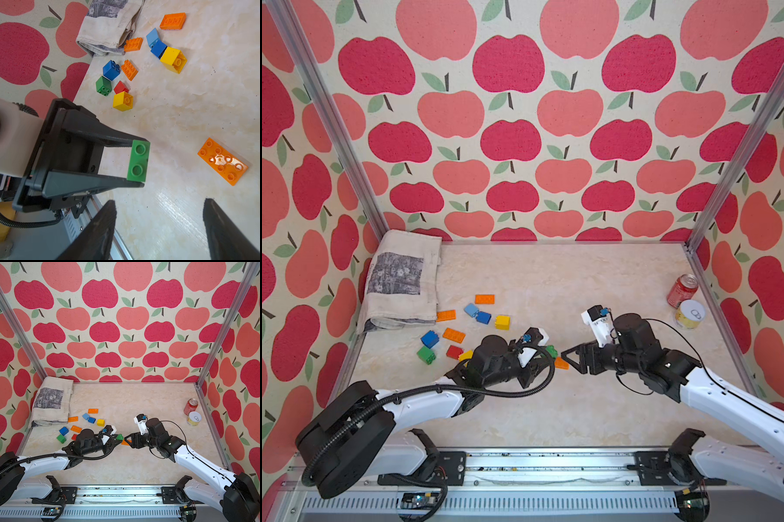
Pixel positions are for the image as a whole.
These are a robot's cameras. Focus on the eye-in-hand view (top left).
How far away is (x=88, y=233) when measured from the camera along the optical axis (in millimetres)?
75

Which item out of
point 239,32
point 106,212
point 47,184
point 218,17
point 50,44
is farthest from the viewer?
point 50,44

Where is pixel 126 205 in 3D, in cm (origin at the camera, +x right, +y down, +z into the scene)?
(-0.5, 14.5, 30.9)

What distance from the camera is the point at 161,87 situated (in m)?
0.319

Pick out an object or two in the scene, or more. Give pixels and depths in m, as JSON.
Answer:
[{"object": "flat orange plate", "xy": [223, 161], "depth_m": 0.187}]

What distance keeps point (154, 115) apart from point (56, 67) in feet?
1.616

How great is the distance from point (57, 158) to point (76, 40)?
1.666 feet

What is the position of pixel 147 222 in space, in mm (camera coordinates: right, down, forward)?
(34, 155, 265)

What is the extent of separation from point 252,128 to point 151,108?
0.643 feet

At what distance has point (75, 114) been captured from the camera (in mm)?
144

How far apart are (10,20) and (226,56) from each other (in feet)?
2.103

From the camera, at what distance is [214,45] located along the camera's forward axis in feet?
0.811

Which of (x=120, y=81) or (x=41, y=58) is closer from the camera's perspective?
(x=120, y=81)

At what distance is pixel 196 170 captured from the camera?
221 millimetres

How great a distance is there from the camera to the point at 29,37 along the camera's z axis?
0.559 metres

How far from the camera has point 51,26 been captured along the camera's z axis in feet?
1.888

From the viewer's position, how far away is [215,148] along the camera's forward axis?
0.640ft

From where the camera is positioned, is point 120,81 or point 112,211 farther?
point 120,81
